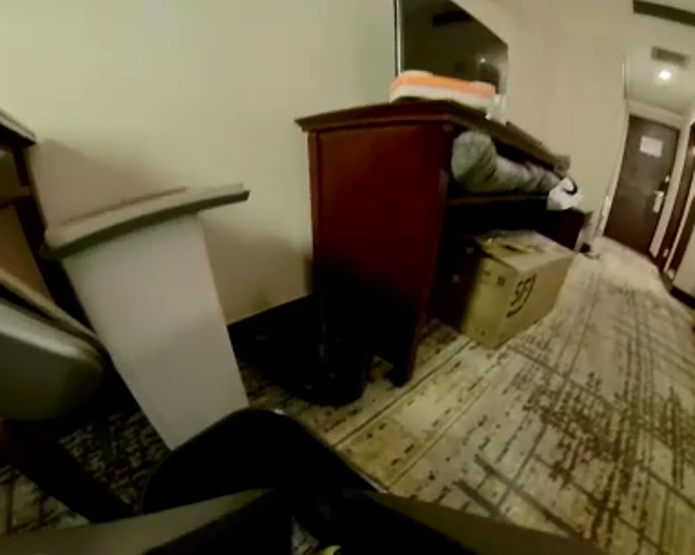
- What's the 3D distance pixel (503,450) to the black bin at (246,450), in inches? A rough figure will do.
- 25 inches
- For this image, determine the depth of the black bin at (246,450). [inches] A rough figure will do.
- 12 inches
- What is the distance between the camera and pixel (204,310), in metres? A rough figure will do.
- 0.50 metres
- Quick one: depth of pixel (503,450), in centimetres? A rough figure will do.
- 56 centimetres
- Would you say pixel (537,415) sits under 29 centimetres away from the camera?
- no
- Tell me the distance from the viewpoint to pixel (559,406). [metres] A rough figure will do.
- 0.69 metres
